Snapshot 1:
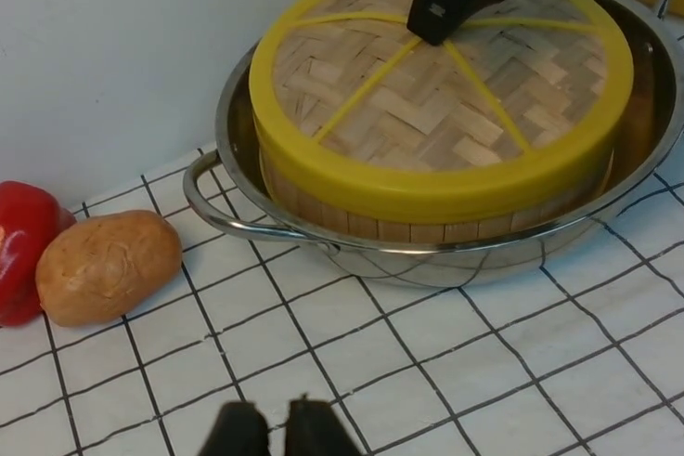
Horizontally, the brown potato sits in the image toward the left.
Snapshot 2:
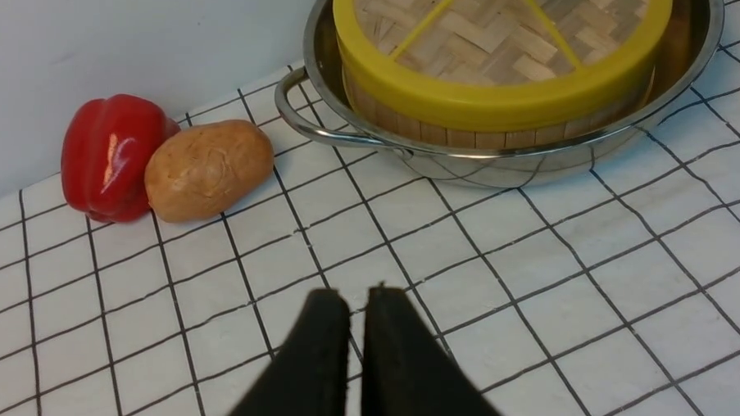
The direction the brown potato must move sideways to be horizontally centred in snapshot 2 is right.
